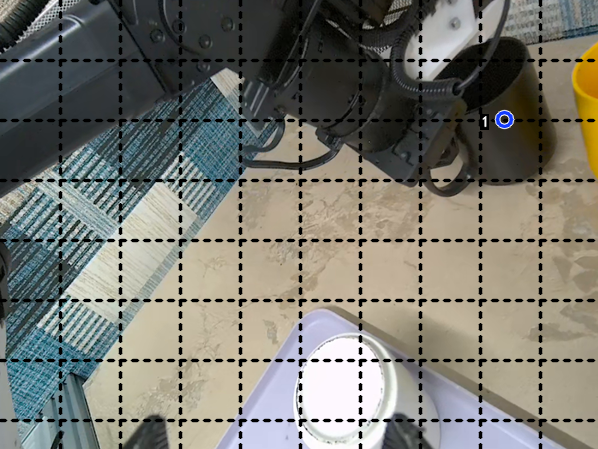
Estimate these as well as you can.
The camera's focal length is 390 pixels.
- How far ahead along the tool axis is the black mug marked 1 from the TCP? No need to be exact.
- That'd be 10 inches.
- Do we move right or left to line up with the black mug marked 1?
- Right for the black mug marked 1.
